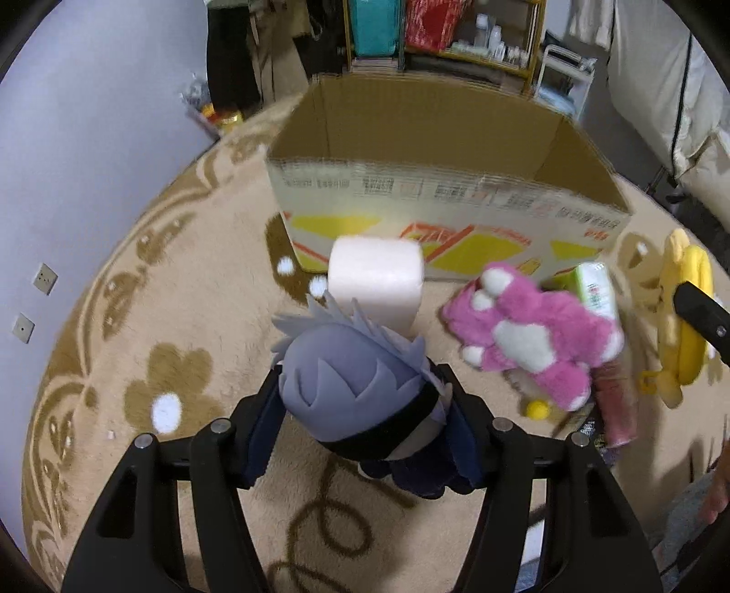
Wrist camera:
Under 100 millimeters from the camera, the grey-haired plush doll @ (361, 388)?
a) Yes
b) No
a)
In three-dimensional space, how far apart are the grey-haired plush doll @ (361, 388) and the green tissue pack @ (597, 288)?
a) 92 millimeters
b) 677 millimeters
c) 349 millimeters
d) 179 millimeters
d)
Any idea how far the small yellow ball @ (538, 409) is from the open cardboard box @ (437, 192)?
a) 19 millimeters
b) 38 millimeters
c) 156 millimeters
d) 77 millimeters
c)
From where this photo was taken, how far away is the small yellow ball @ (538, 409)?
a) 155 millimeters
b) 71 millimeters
a)
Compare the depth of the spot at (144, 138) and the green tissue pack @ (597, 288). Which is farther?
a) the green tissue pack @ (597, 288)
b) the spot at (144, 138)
b)
